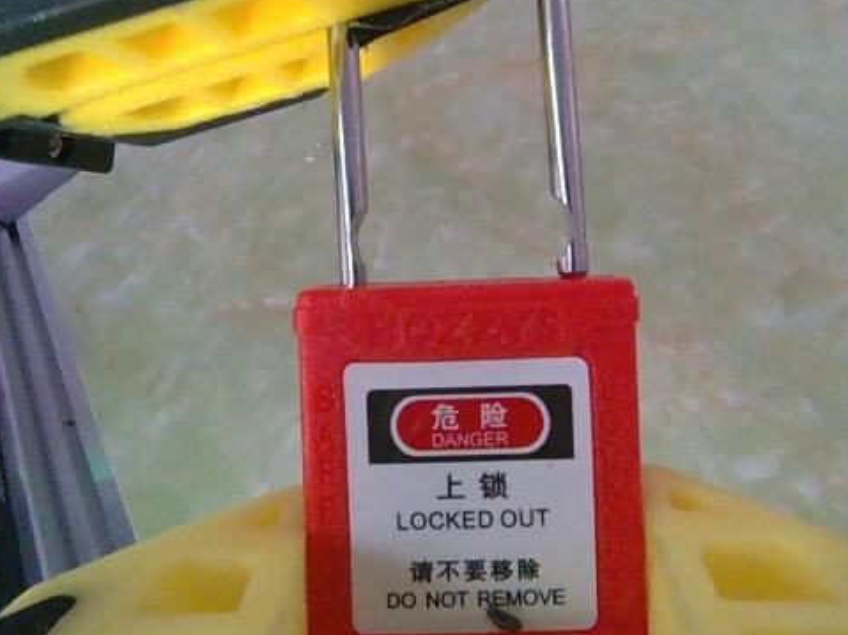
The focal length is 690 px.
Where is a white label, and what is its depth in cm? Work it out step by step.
Location: (471, 517)
Edge pixels: (467, 362), (475, 632)
Apparent size = √((475 - 467)² + (632 - 362)²) = 270 px
Real size ≈ 2.9 cm
Depth = focal length · real size / apparent size = 690 · 2.9 / 270 = 7.4 cm
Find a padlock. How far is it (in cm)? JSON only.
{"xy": [471, 405], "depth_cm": 7.4}
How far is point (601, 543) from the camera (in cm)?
7.3
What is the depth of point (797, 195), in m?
0.259
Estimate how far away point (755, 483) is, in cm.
20.2
